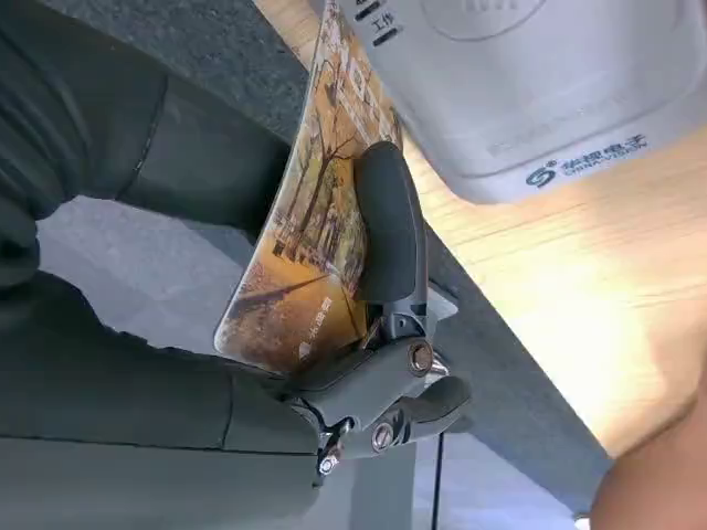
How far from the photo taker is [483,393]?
2.02 m

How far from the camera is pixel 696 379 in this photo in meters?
0.29

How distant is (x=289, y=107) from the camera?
1.15 m

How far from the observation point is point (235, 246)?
5.072 ft
